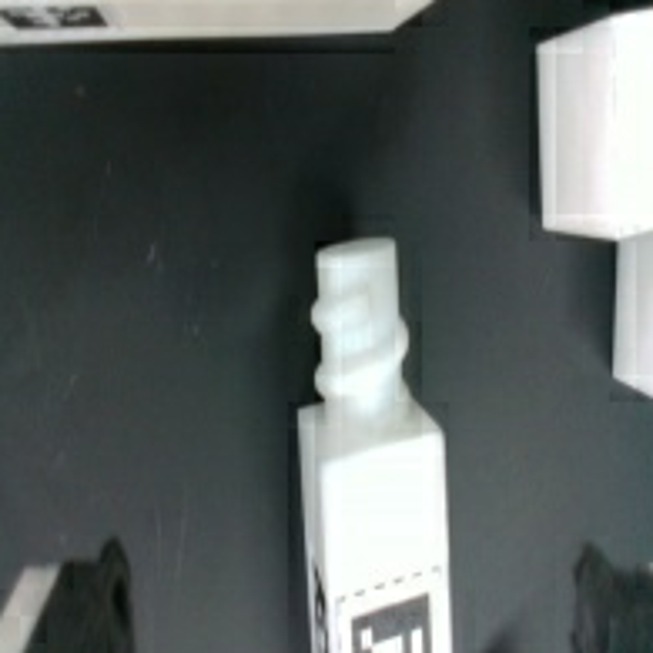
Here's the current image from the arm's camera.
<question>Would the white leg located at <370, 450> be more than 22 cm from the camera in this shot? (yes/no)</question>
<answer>no</answer>
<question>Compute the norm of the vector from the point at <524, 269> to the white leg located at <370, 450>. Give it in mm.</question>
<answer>It's about 68 mm.</answer>
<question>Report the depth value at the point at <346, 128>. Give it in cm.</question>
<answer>Estimated at 14.5 cm.</answer>
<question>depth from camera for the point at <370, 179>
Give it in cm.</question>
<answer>14.8 cm or so.</answer>
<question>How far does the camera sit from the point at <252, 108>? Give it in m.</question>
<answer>Around 0.139 m.</answer>
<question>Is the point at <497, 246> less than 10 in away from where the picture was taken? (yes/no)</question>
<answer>yes</answer>
